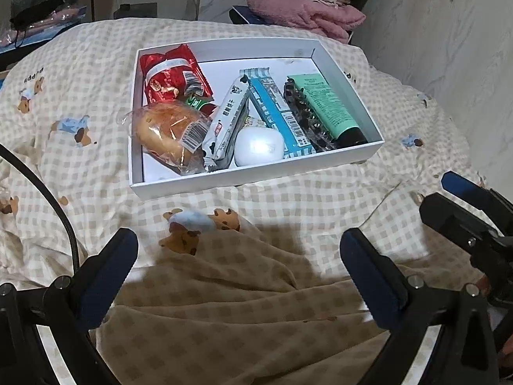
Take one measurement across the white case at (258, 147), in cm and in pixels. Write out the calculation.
True span ≈ 3.8 cm
Edges: (257, 126), (260, 164)
Span in pixels = sqrt((260 - 257)^2 + (164 - 126)^2) = 38 px
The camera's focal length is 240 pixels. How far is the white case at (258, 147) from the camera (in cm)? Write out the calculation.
Depth = focal length * true span / span in pixels = 240 * 3.8 / 38 = 24.0 cm
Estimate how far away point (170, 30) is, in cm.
34.9
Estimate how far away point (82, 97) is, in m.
0.27
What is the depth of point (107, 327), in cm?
9.8
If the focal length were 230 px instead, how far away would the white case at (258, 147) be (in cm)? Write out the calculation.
Depth = focal length * true span / span in pixels = 230 * 3.8 / 38 = 23.0 cm
